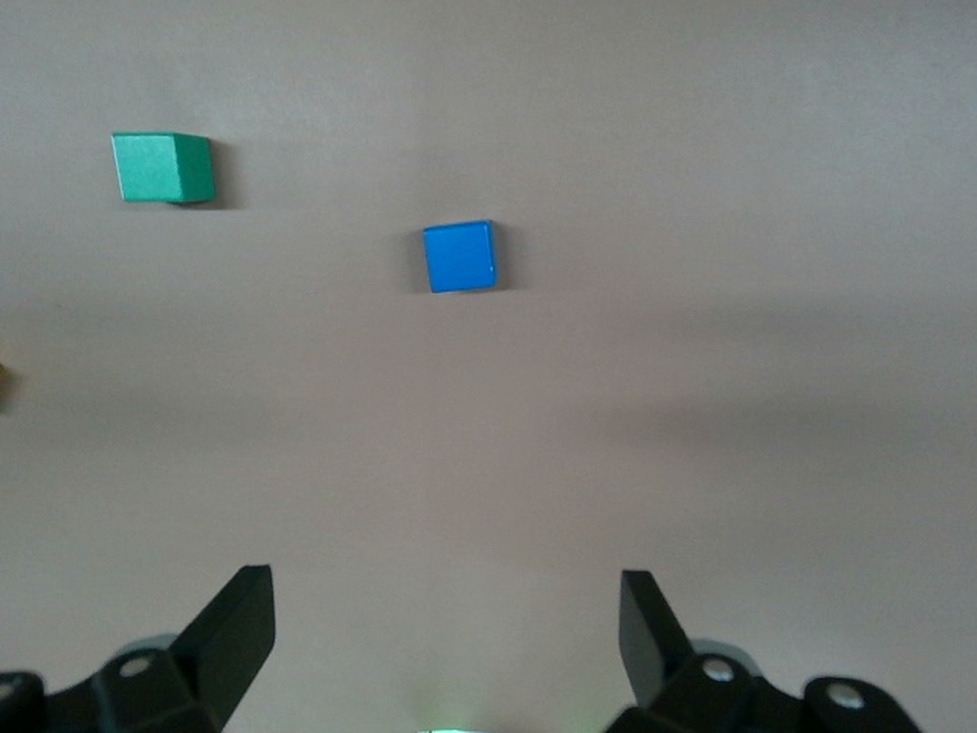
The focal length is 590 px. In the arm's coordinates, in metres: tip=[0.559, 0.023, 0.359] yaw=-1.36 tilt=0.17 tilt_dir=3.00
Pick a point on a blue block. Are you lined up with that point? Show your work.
Blue block: at (460, 251)
Where the gripper would land: (499, 325)
Gap right in the image ≈ -0.028 m
Gap up in the image ≈ 0.067 m
Image right, in the arm's axes = (cos(yaw), sin(yaw)) = (cos(-1.36), sin(-1.36)) = (0.209, -0.978)
Image up, in the arm's axes = (-sin(yaw), cos(yaw)) = (0.978, 0.209)
Move = gap right * image right + gap up * image up = -0.028 * (0.209, -0.978) + 0.067 * (0.978, 0.209) = (0.060, 0.041) m
Goal = tip + move = (0.559, 0.023) + (0.060, 0.041) = (0.619, 0.064) m
Length of the move = sqrt(0.060^2 + 0.041^2) = 0.073 m
Lined up (within 0.02 m)? 0.073 >= 0.02, so no
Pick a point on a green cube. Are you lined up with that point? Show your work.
Green cube: at (164, 167)
Where the gripper would land: (499, 325)
Gap right in the image ≈ -0.249 m
Gap up in the image ≈ 0.133 m
Image right, in the arm's axes = (cos(yaw), sin(yaw)) = (cos(-1.36), sin(-1.36)) = (0.209, -0.978)
Image up, in the arm's axes = (-sin(yaw), cos(yaw)) = (0.978, 0.209)
Move = gap right * image right + gap up * image up = -0.249 * (0.209, -0.978) + 0.133 * (0.978, 0.209) = (0.078, 0.271) m
Goal = tip + move = (0.559, 0.023) + (0.078, 0.271) = (0.637, 0.294) m
Length of the move = sqrt(0.078^2 + 0.271^2) = 0.282 m
Lined up (within 0.02 m)? 0.282 >= 0.02, so no
